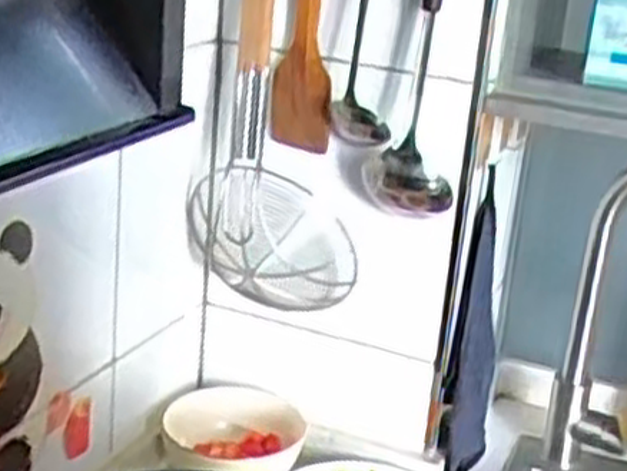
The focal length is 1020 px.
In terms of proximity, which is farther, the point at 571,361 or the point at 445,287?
the point at 571,361

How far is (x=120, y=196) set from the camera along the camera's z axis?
43.29 inches

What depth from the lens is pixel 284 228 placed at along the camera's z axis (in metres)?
1.086

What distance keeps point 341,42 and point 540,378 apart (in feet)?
2.029

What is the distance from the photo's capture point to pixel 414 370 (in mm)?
1178

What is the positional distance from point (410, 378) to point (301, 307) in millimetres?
154

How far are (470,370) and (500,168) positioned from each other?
24.1 cm

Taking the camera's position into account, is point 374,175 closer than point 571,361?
Yes

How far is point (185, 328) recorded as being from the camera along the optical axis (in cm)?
122.4

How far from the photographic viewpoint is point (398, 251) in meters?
1.115

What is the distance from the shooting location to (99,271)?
3.793ft

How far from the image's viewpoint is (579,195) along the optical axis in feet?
3.842

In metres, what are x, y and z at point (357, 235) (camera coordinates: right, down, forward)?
(0.047, 0.000, 1.105)

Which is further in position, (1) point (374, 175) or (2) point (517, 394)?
(2) point (517, 394)

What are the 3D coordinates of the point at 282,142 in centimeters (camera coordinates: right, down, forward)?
(-3.3, -10.1, 111.1)

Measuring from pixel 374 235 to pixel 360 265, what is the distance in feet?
0.124

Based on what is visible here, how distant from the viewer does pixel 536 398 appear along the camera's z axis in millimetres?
1469

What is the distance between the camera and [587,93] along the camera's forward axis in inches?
41.26

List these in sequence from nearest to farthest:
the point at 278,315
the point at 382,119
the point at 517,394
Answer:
the point at 382,119, the point at 278,315, the point at 517,394

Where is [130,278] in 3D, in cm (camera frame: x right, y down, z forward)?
(-20.5, 4.8, 116.5)

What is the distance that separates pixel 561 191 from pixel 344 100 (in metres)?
0.283

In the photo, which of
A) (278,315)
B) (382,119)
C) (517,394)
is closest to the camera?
(382,119)

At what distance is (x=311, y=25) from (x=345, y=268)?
266mm
